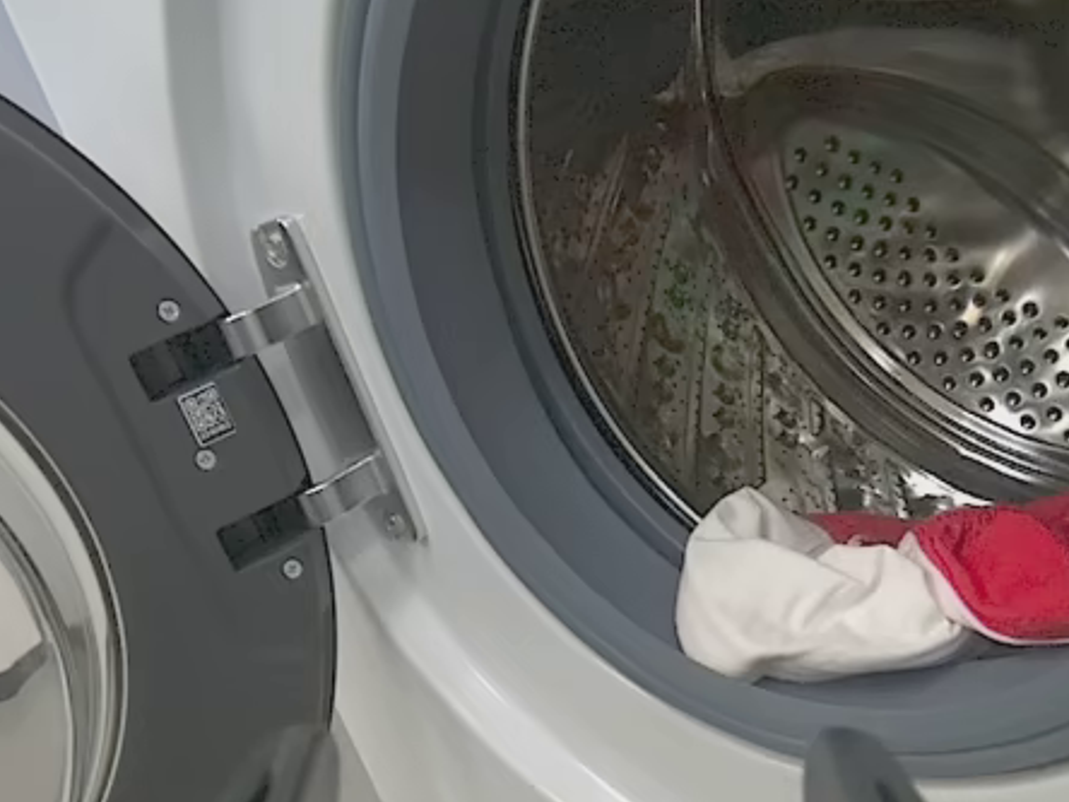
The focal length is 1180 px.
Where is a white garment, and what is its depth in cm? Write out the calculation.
Location: (807, 605)
Opposite edges: (684, 562), (953, 655)
Span in the image = sqrt((953 - 684)**2 + (655 - 562)**2) = 285 px
Real span ~ 9.8 cm
Distance from the camera = focal length * real span / span in the image = 1180 * 9.8 / 285 = 40.6 cm
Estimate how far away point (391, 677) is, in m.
0.54
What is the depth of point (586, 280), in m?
0.50
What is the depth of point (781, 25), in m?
0.59
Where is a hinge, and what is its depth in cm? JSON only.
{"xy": [282, 323], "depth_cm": 44.5}
